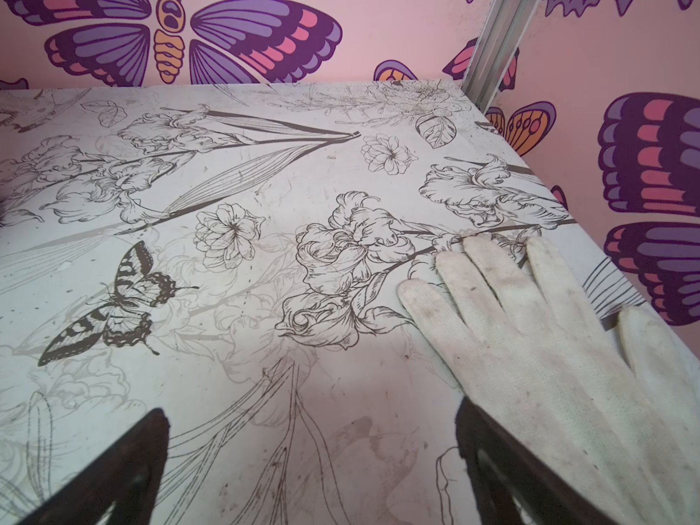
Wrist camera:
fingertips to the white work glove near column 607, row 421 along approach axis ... 1.7 in
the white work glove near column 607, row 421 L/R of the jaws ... right
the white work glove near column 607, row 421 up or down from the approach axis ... down
